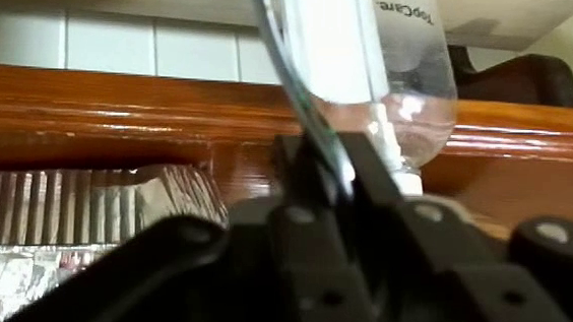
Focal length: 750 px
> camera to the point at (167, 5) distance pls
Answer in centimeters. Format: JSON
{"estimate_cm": 61.0}
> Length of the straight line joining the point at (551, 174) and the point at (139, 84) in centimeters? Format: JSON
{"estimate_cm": 34.8}
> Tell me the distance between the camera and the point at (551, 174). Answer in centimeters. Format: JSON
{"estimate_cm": 62.7}
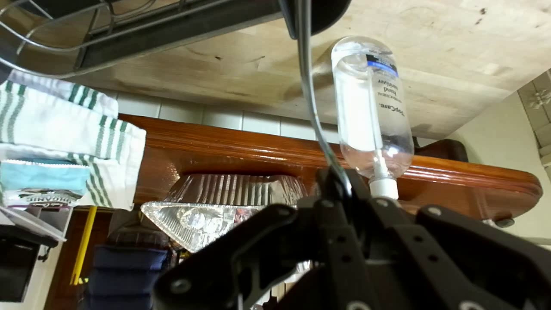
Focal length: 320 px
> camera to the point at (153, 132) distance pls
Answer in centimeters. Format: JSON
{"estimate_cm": 41.0}
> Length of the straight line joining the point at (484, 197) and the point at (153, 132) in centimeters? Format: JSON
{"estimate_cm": 58.1}
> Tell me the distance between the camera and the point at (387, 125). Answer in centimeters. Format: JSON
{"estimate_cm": 39.7}
